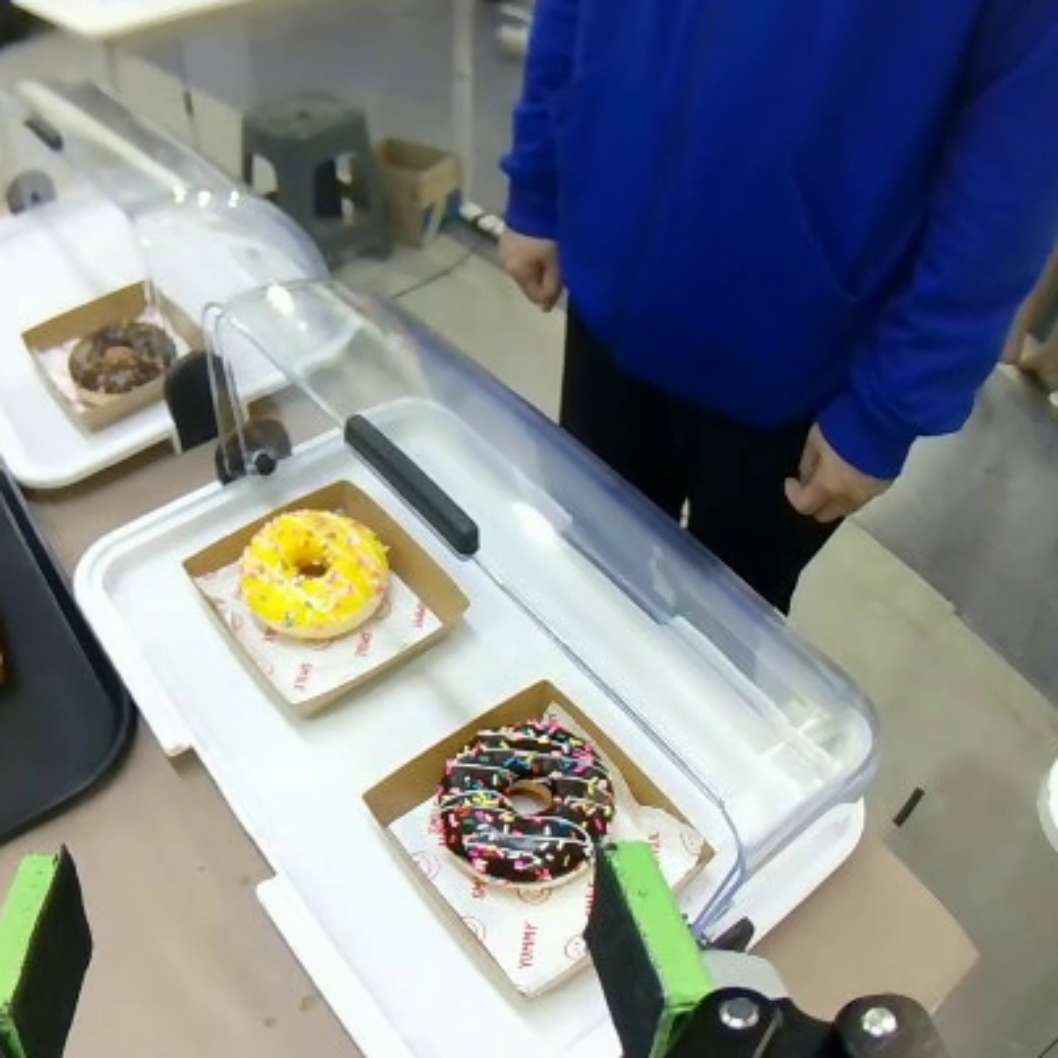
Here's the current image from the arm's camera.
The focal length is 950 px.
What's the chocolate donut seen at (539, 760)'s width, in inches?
Around 3.5 in across.

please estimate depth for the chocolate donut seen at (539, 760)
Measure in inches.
About 19.3 in from the camera.

